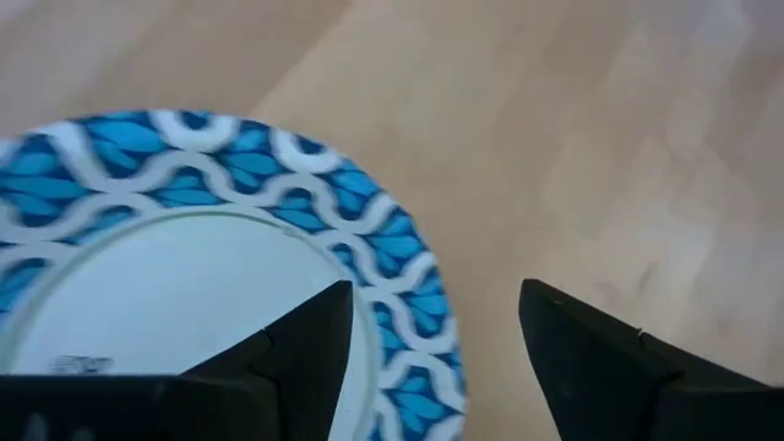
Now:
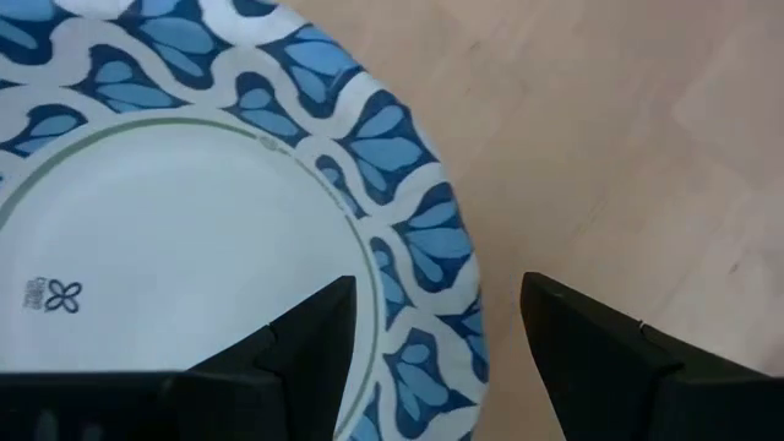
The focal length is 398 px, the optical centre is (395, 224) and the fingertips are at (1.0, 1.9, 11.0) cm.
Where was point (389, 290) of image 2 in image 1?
[386, 340]
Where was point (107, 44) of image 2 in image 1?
[190, 166]
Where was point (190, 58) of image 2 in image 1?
[253, 176]
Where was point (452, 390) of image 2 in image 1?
[444, 405]
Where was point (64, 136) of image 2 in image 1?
[113, 226]
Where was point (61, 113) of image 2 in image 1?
[120, 211]
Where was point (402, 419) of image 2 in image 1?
[407, 433]
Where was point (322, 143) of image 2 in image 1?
[343, 235]
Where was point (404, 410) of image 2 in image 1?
[407, 427]
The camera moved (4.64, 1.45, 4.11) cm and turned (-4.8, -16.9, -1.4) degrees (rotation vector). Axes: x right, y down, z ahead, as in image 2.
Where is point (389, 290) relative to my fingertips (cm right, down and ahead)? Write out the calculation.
In image 1: (386, 340)
Lens distortion: small
With the camera's turn undone = (386, 340) rotated by (4.8, 16.9, 1.4) degrees = (503, 309)
Parallax in x = 503 - 389 = 114 px
Pixels from centre = 503 - 395 = 108 px
Depth = (focal length · move right - pixels from centre · move ahead) / parallax = (398 · 4.64 - 108 · 4.11) / 114 = (1846.72 - 443.88) / 114 = 1402.84 / 114 = 12.3 cm
Right of the camera = (x - centre x) · depth / focal length = (389 - 395) · 12.3 / 398 = -0.2 cm
Down from the camera = (y - centre y) · depth / focal length = (290 - 224) · 12.3 / 398 = 2.0 cm
Offset = (right, down, depth) - fingertips = (-0.2, 2.0, 12.3) - (1.0, 1.9, 11.0) = (-1.2, 0.1, 1.3) cm
Between the fingers? maybe
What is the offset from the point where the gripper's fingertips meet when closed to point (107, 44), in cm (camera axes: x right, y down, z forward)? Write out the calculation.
In image 1: (190, 166)
Lens distortion: small
With the camera's turn undone = (190, 166) rotated by (4.8, 16.9, 1.4) degrees = (322, 135)
Parallax in x = 322 - 107 = 215 px
Pixels from centre = 322 - 395 = -73 px
Depth = (focal length · move right - pixels from centre · move ahead) / parallax = (398 · 4.64 - (-73) · 4.11) / 215 = (1846.72 - (-300.03)) / 215 = 2146.75 / 215 = 10.0 cm
Right of the camera ≈ -7.4 cm
Down from the camera ≈ -4.6 cm
Offset = (right, down, depth) - fingertips = (-7.4, -4.6, 10.0) - (1.0, 1.9, 11.0) = (-8.4, -6.5, -1.0) cm
Between the fingers? no
